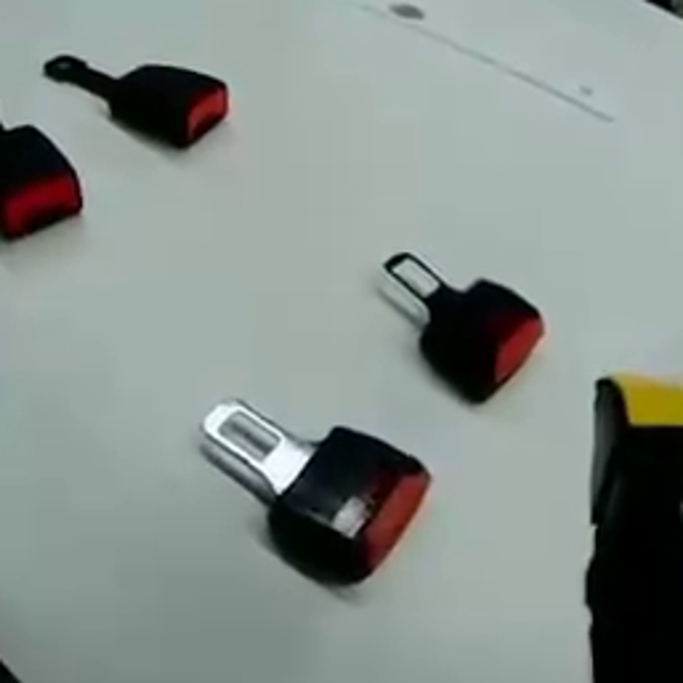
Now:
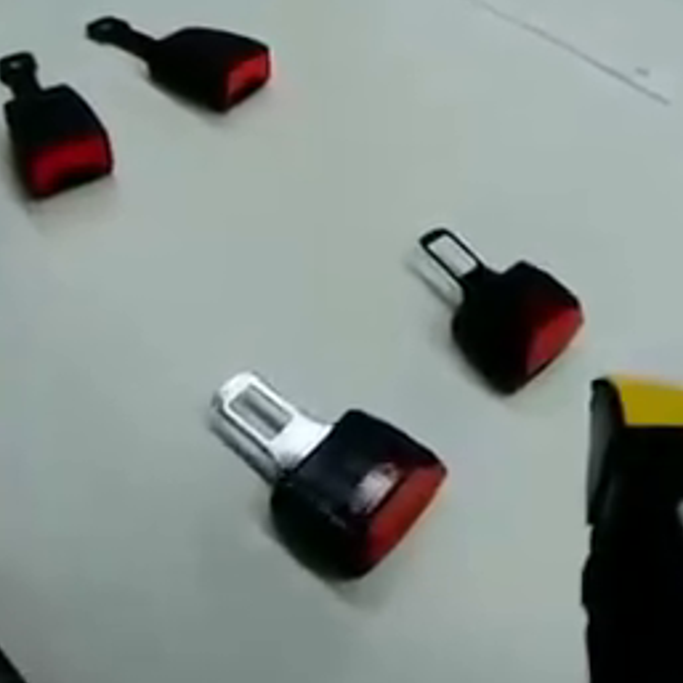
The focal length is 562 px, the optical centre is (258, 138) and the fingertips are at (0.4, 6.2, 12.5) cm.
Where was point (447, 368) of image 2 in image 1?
[418, 382]
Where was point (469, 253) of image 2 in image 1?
[431, 275]
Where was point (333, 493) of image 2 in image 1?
[328, 505]
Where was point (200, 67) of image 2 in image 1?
[160, 105]
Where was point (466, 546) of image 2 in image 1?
[453, 551]
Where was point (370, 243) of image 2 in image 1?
[333, 270]
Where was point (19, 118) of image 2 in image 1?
out of view
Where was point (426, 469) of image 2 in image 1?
[413, 476]
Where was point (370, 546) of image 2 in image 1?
[369, 551]
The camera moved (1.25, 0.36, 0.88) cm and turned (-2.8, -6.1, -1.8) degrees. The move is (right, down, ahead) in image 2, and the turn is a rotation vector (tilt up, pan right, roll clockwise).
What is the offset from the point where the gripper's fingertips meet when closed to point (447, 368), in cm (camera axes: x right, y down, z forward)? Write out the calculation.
Same point in image 1: (418, 382)
Lens distortion: too large to triangulate
Depth by eye ≈ 21.7 cm
Right of the camera ≈ 8.1 cm
Down from the camera ≈ 9.8 cm
From the fingertips = (right, down, depth) - fingertips = (8.1, 9.8, 21.7) - (0.4, 6.2, 12.5) = (7.7, 3.6, 9.2) cm
Would the fingertips close on that exact spot? no
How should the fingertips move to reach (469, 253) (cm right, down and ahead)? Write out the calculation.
Same point in image 1: (431, 275)
Lens distortion: too large to triangulate
Depth by eye ≈ 26.0 cm
Right of the camera ≈ 10.4 cm
Down from the camera ≈ 5.7 cm
From the fingertips = (right, down, depth) - fingertips = (10.4, 5.7, 26.0) - (0.4, 6.2, 12.5) = (10.0, -0.5, 13.5) cm
Would the fingertips close on that exact spot? no
